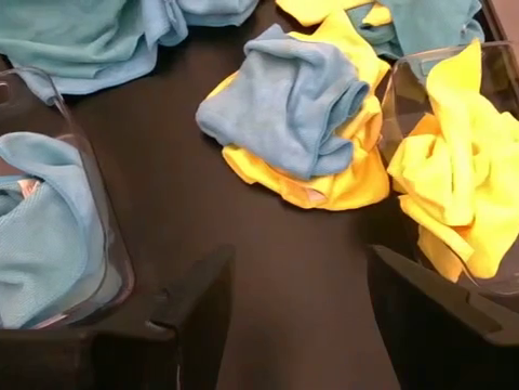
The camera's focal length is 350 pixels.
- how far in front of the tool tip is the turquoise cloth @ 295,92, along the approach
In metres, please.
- Looks like 0.351m.
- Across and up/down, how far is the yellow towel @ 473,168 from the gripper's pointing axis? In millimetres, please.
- Move 175mm right and 33mm down.
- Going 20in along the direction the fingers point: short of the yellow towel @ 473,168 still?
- no
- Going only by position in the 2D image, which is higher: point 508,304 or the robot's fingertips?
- In the 2D image, the robot's fingertips appear higher than point 508,304.
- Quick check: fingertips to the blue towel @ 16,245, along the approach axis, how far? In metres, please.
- 0.167m ahead.
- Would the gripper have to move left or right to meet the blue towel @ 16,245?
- Should be left.
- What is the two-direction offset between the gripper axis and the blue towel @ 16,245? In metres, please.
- The gripper should go 0.230m left and 0.087m down.
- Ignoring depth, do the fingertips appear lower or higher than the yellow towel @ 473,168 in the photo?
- In the photo, the fingertips appear lower than the yellow towel @ 473,168.
